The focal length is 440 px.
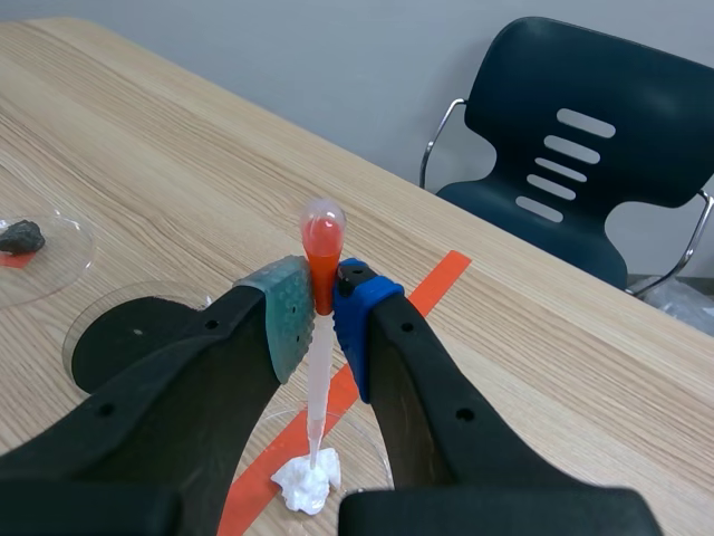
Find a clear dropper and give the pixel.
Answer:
(319, 379)

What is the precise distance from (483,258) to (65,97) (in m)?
0.473

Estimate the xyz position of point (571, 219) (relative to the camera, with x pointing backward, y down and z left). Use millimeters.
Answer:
(-968, -104, -463)

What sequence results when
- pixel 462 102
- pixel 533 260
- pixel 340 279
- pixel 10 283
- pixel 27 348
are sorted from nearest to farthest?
pixel 340 279
pixel 27 348
pixel 10 283
pixel 533 260
pixel 462 102

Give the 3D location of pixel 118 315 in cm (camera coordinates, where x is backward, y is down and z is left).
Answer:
(-27.6, 3.1, 15.6)

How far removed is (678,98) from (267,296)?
0.897 meters

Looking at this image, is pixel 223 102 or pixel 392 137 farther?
pixel 392 137

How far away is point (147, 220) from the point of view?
0.346 metres

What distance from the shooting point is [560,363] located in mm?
303

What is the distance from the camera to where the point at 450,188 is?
1.026 metres

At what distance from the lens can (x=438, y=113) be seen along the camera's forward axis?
104.0 cm

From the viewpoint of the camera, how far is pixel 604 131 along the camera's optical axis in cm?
82.6

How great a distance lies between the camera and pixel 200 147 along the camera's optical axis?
1.436ft

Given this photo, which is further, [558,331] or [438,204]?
[438,204]

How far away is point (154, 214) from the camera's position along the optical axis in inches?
13.89

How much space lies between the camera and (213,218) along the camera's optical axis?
1.182 feet

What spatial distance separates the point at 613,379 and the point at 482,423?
290mm

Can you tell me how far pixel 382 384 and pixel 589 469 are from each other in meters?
0.224
